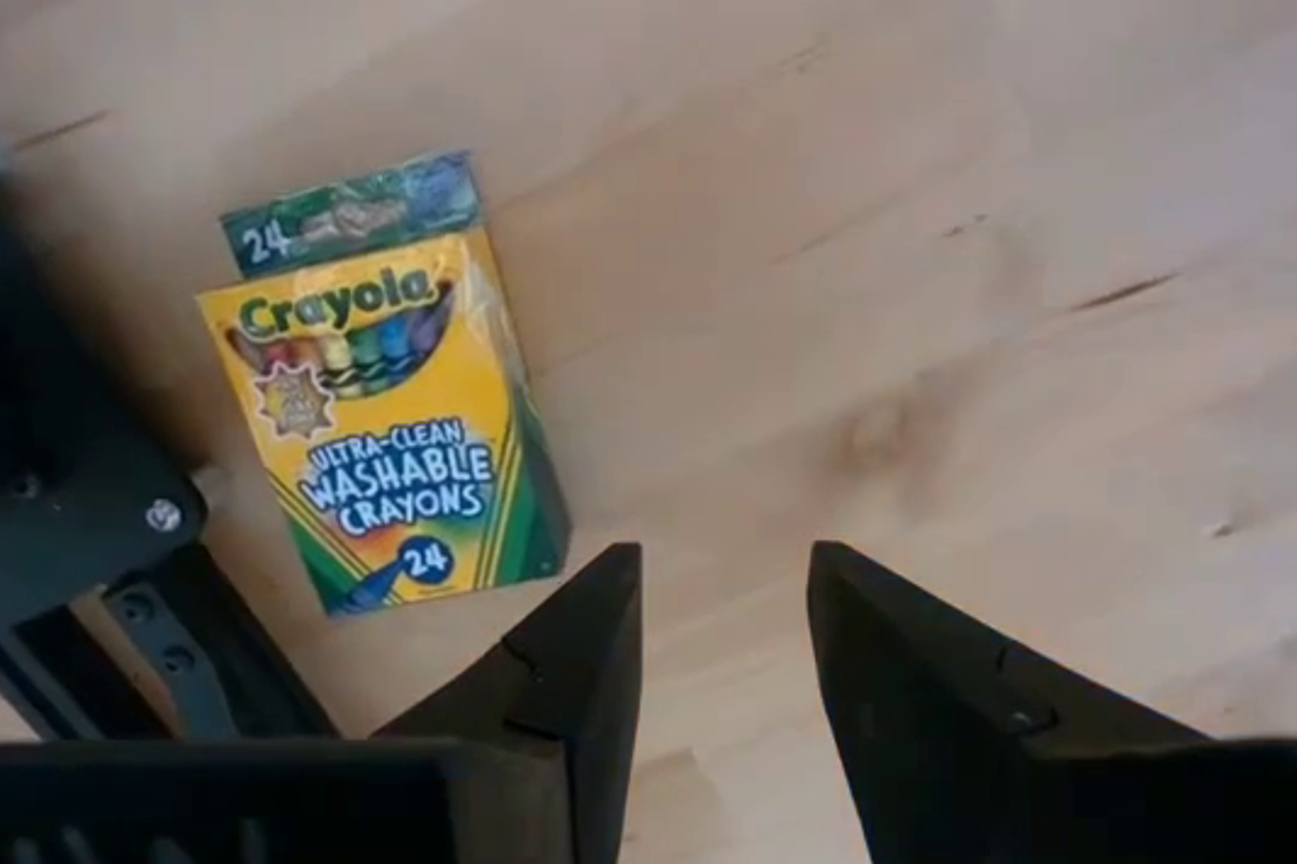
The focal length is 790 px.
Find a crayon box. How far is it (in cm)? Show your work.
Location: (380, 417)
Endpoints: (322, 187), (434, 598)
Apparent size = sqrt((434 - 322)^2 + (598 - 187)^2) = 426 px
True size: about 11.6 cm
Distance = focal length * true size / apparent size = 790 * 11.6 / 426 = 21.5 cm
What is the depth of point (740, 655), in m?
0.26
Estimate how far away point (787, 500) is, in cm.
24.2
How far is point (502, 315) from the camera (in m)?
0.21
